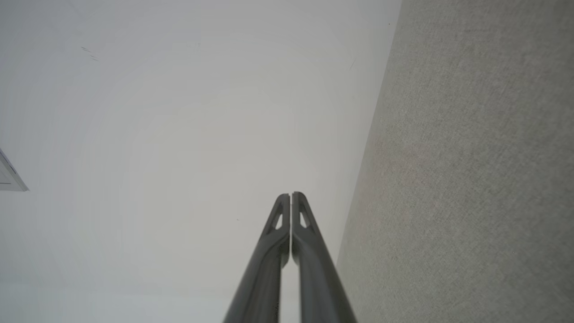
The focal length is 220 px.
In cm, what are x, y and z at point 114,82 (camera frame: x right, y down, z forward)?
(-31.0, -14.3, 39.2)

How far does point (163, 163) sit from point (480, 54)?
490mm

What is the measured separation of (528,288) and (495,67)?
137 mm

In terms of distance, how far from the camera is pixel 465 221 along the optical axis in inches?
6.46

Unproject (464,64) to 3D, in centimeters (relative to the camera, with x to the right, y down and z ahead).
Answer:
(13.8, -7.5, 16.6)

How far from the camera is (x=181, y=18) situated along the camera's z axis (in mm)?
358

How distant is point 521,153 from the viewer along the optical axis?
0.124 meters

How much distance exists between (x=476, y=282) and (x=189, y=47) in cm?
46.5

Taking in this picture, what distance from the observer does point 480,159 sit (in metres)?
0.152

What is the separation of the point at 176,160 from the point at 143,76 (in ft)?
0.532

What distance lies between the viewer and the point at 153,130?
0.422 m

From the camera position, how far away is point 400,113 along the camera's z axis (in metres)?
0.263

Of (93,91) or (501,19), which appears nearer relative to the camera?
(501,19)

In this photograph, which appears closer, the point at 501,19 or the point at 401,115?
the point at 501,19

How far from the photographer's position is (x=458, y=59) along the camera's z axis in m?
0.172

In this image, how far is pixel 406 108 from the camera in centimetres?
24.9

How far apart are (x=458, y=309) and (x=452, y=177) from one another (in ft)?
0.340

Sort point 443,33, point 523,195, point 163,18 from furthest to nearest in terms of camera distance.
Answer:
point 163,18 → point 443,33 → point 523,195

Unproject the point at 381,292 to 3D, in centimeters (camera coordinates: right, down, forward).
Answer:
(13.0, 17.9, 29.7)

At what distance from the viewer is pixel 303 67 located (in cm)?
39.1

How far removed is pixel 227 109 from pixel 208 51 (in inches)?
3.93

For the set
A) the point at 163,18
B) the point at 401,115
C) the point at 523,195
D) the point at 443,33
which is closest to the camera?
the point at 523,195
